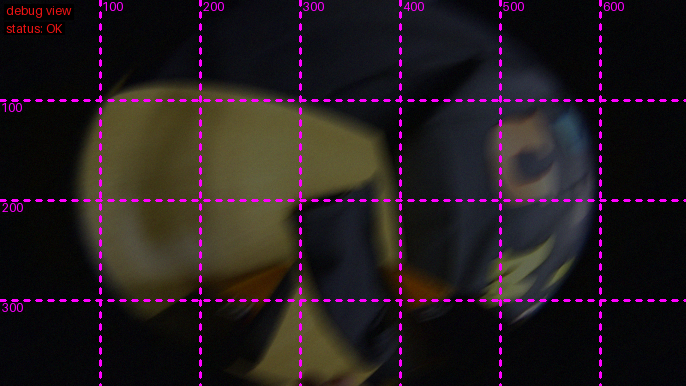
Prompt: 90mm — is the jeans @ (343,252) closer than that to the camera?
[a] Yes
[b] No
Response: b

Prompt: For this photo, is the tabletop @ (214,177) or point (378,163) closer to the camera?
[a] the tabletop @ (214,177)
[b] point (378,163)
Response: a

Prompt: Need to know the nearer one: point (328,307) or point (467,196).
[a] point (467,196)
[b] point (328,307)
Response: b

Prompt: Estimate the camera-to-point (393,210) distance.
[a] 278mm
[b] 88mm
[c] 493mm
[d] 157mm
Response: c

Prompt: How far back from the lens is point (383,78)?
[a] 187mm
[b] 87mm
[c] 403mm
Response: c

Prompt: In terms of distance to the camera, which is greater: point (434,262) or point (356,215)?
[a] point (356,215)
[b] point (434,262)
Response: b

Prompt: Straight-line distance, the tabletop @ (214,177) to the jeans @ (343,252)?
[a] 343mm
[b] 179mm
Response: b

